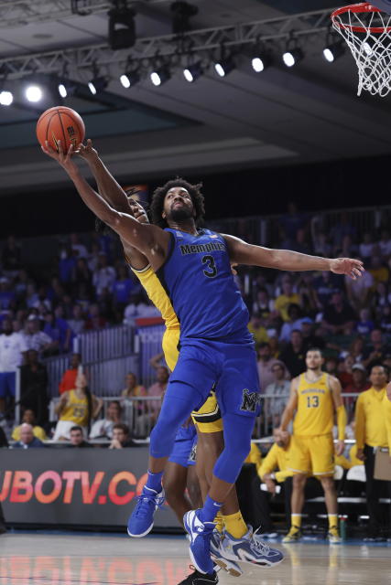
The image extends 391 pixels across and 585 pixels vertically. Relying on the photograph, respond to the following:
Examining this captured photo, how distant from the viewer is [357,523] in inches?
559

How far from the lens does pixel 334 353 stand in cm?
1906

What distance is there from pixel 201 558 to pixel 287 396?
9025 mm

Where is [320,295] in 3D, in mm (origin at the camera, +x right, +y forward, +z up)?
(2518, 20797, -64)

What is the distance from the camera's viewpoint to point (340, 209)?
23.2 meters

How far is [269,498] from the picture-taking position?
14.0 m

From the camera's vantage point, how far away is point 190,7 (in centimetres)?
1566

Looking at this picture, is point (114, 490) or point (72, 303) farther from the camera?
point (72, 303)

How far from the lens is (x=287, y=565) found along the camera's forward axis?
9688mm

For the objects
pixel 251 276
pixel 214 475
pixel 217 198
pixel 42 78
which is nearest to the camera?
pixel 214 475

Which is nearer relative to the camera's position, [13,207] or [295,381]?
[295,381]

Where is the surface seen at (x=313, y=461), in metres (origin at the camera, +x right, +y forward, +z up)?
(1.50, 13.12, -2.14)

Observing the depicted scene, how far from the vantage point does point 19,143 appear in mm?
23672

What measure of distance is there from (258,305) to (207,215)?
5.67 metres

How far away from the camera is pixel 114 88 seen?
18.7 metres

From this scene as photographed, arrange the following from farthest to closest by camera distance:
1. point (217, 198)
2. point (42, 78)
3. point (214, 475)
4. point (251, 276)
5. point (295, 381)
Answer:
point (217, 198)
point (251, 276)
point (42, 78)
point (295, 381)
point (214, 475)

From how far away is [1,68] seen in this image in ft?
57.4

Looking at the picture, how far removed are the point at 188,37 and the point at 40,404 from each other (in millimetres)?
6798

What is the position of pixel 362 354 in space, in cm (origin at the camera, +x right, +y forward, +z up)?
(291, 1808, -108)

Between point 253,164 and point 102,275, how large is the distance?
4696 mm

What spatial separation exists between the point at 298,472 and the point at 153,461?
21.6 feet

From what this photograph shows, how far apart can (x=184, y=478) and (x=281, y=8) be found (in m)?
9.32

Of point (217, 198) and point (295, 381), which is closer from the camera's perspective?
point (295, 381)
